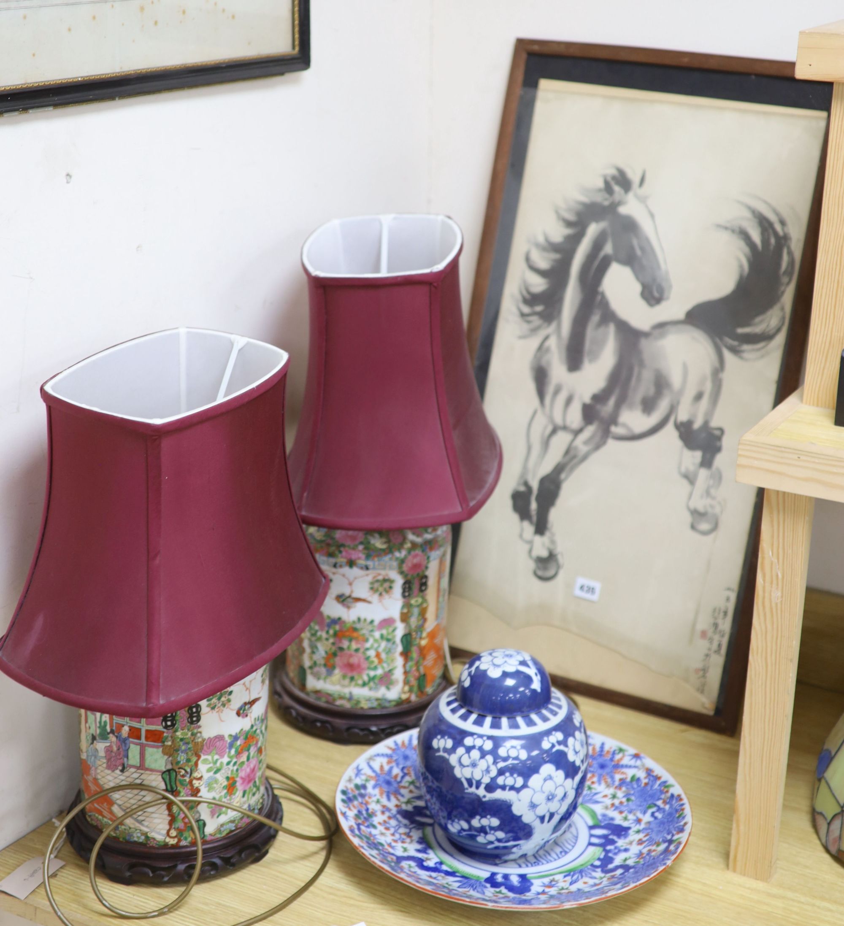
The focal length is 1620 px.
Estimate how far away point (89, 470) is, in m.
1.45
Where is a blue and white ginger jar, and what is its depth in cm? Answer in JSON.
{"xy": [502, 757], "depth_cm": 156.0}
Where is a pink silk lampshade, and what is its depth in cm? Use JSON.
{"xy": [388, 380], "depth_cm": 171.6}
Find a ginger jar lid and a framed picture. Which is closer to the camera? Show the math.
Ginger jar lid: at (504, 684), depth ≈ 158.3 cm
Framed picture: at (634, 364), depth ≈ 197.3 cm
Compare the depths: 158.3 < 197.3
Closer to the camera: ginger jar lid
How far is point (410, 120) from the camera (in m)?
2.12
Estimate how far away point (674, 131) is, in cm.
195.2
